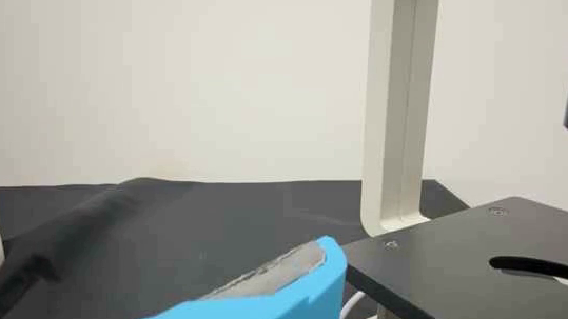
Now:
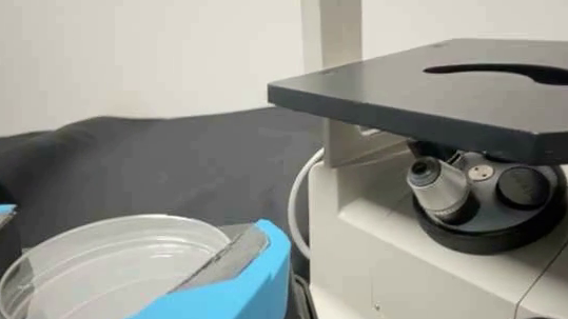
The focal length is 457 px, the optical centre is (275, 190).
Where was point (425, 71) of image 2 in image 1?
[491, 263]
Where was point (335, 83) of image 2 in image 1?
[401, 271]
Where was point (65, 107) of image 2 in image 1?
[110, 167]
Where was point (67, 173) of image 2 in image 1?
[107, 246]
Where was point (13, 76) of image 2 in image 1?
[65, 134]
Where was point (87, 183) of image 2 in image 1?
[126, 261]
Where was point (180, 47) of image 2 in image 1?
[226, 122]
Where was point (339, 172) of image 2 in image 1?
out of view
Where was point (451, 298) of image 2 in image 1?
out of view
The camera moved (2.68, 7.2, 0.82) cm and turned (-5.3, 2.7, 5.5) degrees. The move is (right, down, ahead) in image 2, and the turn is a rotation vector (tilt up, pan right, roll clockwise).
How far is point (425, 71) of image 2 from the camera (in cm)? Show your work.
Same point in image 1: (491, 263)
Lens distortion: small
Without the rotation = (491, 263) rotated by (5.3, -2.7, -5.5) degrees = (467, 200)
Shift in y = 200 - 71 = 129 px
Pixels from centre = 200 - 190 = 10 px
Depth = (focal length * move down - pixels from centre * move ahead) / shift = (457 * 7.2 - 10 * 0.82) / 129 = (3290.4 - 8.2) / 129 = 3282.2 / 129 = 25.4 cm
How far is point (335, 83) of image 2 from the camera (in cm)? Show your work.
Same point in image 1: (401, 271)
Lens distortion: small
Without the rotation = (401, 271) rotated by (5.3, -2.7, -5.5) degrees = (382, 216)
Shift in y = 216 - 83 = 133 px
Pixels from centre = 216 - 190 = 26 px
Depth = (focal length * move down - pixels from centre * move ahead) / shift = (457 * 7.2 - 26 * 0.82) / 133 = (3290.4 - 21.32) / 133 = 3269.08 / 133 = 24.6 cm
